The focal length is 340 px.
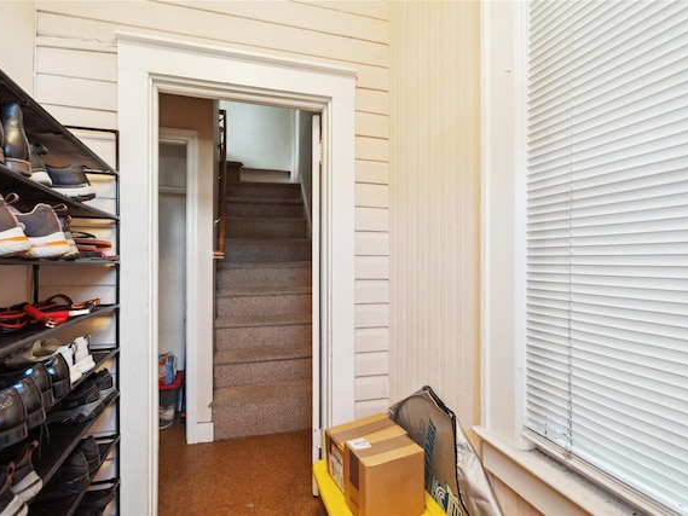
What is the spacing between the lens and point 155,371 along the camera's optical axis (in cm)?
149

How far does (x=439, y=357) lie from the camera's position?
137cm

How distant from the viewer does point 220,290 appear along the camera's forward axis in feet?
9.89

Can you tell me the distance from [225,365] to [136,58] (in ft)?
6.63

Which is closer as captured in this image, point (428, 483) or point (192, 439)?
point (428, 483)

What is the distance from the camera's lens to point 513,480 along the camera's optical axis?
99 centimetres

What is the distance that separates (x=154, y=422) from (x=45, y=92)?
145 cm

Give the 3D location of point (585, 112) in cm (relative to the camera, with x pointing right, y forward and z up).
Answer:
(57, 84, 35)

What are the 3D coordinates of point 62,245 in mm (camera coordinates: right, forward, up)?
(-811, 957, 35)

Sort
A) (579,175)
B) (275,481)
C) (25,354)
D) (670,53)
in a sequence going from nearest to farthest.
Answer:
(670,53) < (579,175) < (25,354) < (275,481)

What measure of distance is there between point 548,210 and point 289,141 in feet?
14.7

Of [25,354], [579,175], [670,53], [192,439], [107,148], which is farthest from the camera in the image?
[192,439]

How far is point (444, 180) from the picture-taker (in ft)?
4.39

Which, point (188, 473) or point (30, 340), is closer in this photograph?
point (30, 340)

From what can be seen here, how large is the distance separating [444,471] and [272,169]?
14.5ft

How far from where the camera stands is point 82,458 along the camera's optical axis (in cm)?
113

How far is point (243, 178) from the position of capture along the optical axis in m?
4.68

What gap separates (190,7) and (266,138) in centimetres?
338

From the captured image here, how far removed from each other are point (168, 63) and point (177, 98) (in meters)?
1.06

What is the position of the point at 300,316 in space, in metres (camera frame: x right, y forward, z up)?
(-0.39, 3.03, -0.51)

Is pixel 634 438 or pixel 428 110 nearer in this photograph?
pixel 634 438

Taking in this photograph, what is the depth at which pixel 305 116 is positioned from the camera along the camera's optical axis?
439 cm

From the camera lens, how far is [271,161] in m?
4.86
